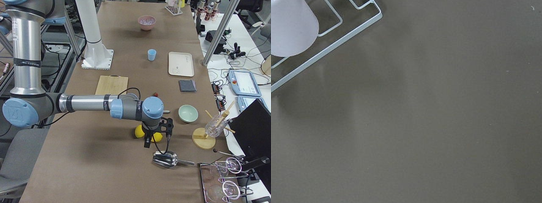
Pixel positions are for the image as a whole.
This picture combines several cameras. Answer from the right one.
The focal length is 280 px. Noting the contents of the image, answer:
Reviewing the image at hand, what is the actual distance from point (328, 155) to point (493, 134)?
0.23 metres

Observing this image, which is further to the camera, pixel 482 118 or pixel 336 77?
pixel 336 77

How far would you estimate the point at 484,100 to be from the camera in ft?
1.31

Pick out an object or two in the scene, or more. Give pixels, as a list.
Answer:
- wire rack [316, 54]

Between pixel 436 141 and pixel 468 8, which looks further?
pixel 468 8

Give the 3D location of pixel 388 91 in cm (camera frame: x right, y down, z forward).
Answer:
(-2.6, -1.5, 41.5)

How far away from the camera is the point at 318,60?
433 mm

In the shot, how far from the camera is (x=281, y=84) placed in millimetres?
430

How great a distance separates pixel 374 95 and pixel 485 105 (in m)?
0.16

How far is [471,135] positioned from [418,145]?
74mm

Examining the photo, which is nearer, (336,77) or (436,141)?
(436,141)

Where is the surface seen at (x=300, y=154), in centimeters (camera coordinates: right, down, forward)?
(-15.2, 7.6, 41.2)

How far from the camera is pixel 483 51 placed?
0.41 meters

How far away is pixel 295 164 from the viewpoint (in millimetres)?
410

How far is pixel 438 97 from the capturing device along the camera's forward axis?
15.99 inches

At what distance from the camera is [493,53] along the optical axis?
0.41 metres

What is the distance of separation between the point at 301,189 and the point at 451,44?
0.976ft

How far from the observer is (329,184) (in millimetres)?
401
